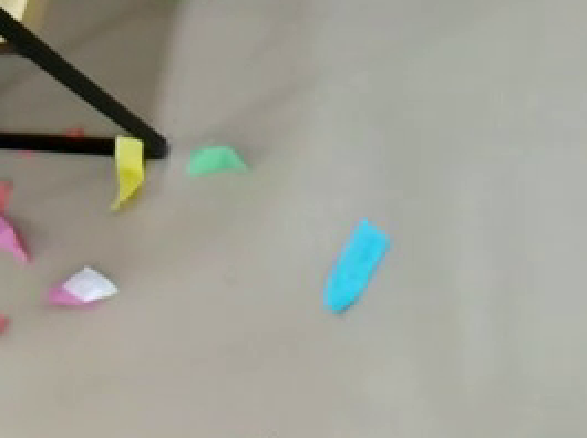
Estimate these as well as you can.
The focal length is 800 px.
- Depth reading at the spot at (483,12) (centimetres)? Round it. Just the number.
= 45
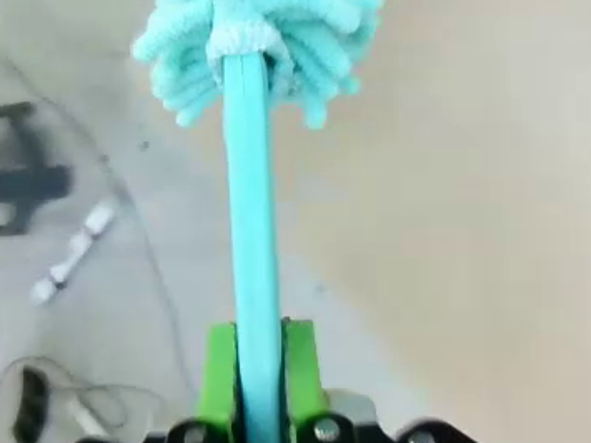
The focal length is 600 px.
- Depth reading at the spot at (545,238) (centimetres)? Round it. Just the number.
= 46
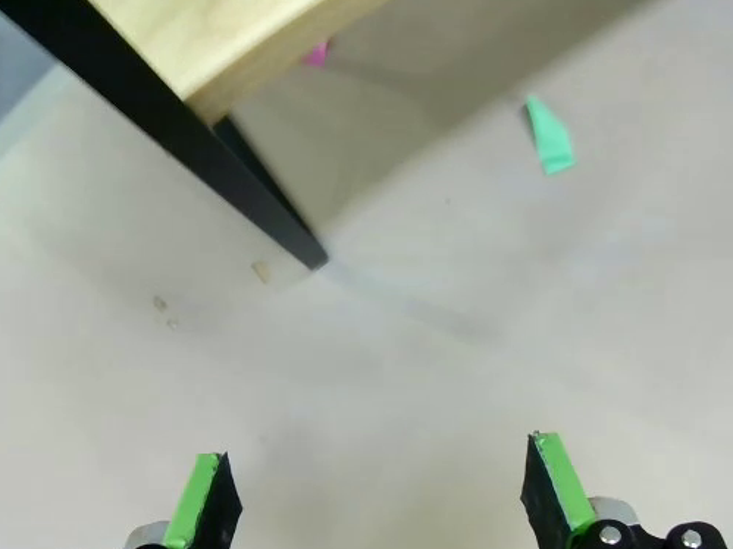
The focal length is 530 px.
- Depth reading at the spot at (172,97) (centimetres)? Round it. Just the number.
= 10
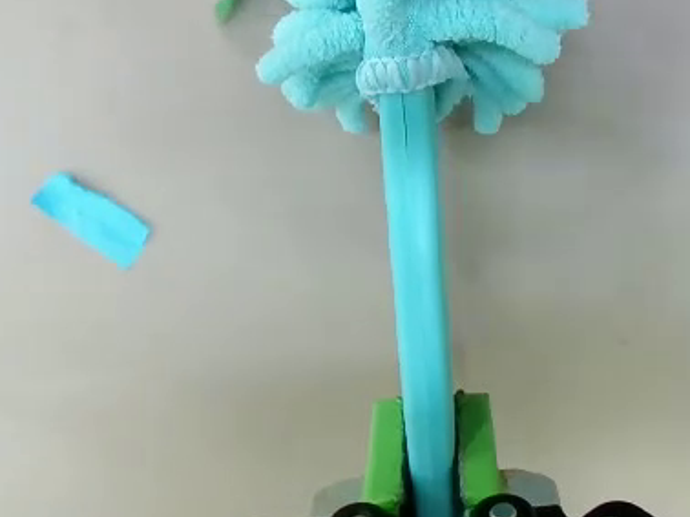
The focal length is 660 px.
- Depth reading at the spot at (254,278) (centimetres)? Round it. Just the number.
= 22
